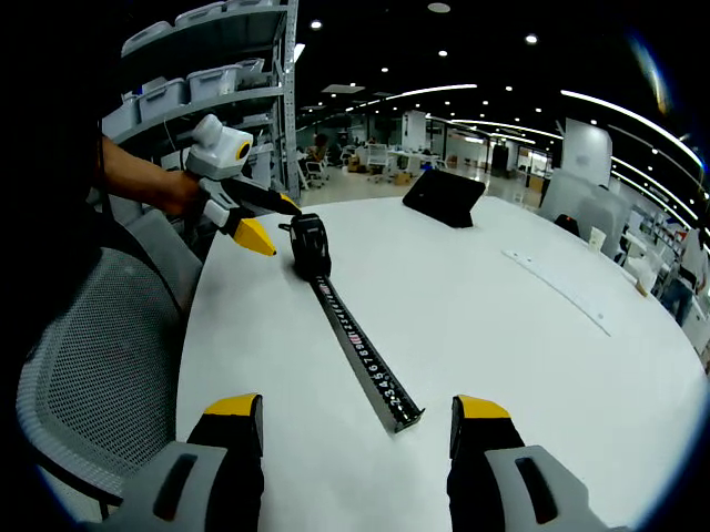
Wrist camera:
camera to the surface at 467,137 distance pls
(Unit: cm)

The surface at 467,137 sits 457.2 centimetres from the camera.

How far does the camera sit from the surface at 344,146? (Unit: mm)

The surface at 344,146 has a depth from the camera of 4972 millimetres.

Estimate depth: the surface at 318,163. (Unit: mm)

The surface at 318,163 has a depth from the camera of 4072 millimetres.

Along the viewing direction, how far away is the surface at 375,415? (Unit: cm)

The estimated depth of the surface at 375,415 from the camera is 17.5 centimetres.

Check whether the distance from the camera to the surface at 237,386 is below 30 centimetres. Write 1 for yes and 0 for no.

1

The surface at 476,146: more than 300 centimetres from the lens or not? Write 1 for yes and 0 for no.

1

